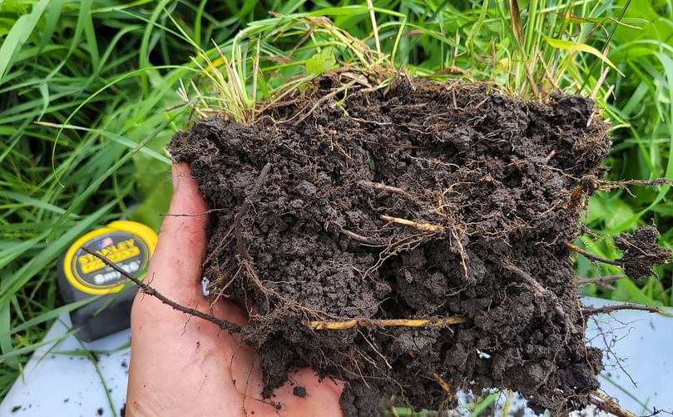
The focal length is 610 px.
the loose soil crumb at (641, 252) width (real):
21 mm
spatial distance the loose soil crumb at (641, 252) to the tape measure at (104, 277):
303 mm
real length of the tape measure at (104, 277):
80 mm
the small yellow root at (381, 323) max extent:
71 mm
